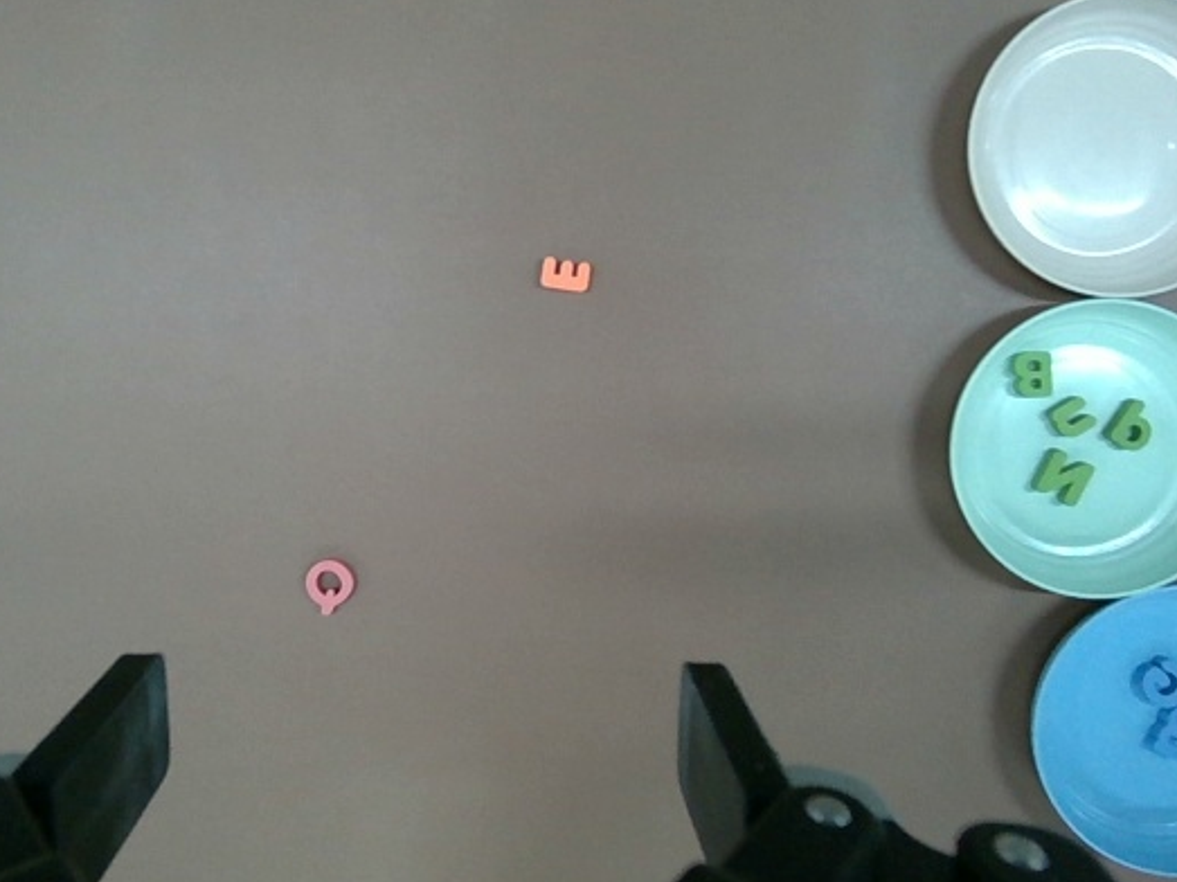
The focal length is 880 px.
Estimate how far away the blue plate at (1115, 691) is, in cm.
58.6
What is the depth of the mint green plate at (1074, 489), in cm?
58.4
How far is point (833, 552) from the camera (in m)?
0.60
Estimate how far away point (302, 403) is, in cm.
60.9
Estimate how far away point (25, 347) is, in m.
0.61
